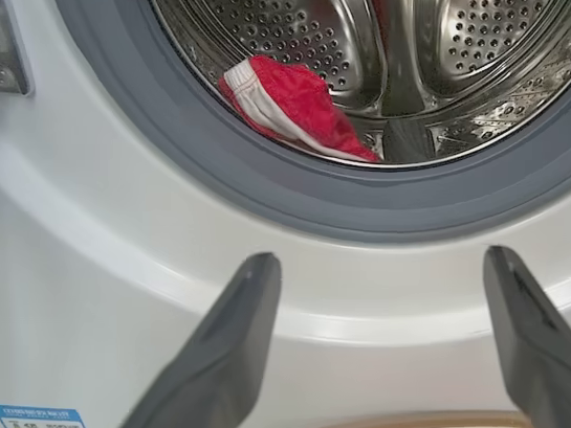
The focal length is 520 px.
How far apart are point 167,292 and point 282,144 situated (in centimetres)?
11.4

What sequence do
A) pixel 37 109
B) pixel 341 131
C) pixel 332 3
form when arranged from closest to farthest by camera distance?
pixel 37 109, pixel 341 131, pixel 332 3

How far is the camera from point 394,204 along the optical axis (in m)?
0.305

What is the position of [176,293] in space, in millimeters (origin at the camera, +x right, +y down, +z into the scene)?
(-64, 48, 335)

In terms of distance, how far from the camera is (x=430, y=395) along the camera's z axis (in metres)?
0.377

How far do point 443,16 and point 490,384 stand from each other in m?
0.350

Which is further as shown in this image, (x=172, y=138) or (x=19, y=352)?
(x=19, y=352)

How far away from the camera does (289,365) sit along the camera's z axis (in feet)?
1.204

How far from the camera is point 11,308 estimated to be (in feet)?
1.140

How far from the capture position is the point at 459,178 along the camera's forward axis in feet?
1.014

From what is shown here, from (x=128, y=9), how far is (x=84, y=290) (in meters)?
0.167

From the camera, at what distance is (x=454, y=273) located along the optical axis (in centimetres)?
32.4

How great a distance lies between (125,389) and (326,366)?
143 millimetres

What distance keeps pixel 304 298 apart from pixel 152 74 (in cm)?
17.0

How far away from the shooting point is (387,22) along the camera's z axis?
49.4 cm

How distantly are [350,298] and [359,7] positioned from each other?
0.301 metres

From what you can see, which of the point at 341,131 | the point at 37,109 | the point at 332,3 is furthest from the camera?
the point at 332,3

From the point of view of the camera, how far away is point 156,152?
288 mm

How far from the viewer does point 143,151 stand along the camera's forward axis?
28.9 centimetres

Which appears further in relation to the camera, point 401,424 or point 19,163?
point 401,424

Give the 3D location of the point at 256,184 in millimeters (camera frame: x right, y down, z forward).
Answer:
(-15, -16, 297)

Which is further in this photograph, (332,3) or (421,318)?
(332,3)

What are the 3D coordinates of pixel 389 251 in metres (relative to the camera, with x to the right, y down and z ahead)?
(0.065, 0.025, 0.319)
